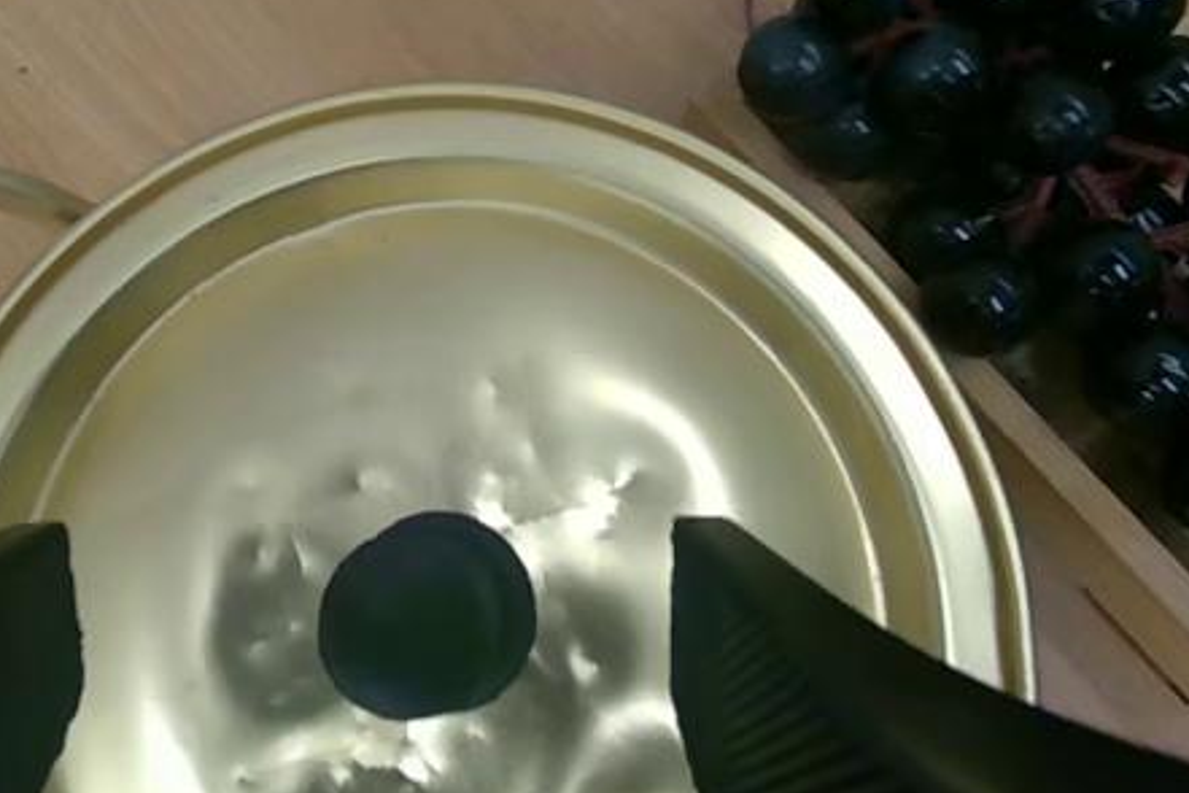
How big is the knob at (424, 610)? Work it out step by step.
True size ≈ 2.4 cm
Endpoints: (409, 517), (442, 714)
Apparent size = √((442 − 409)² + (714 − 517)²) = 200 px
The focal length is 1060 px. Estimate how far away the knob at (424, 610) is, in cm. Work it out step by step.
Depth = focal length × true size / apparent size = 1060 × 2.4 / 200 = 12.7 cm
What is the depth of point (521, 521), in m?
0.154
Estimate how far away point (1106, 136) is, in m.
0.187
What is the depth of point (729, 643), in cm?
9.5
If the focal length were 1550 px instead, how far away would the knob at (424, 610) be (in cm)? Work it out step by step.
Depth = focal length × true size / apparent size = 1550 × 2.4 / 200 = 18.6 cm
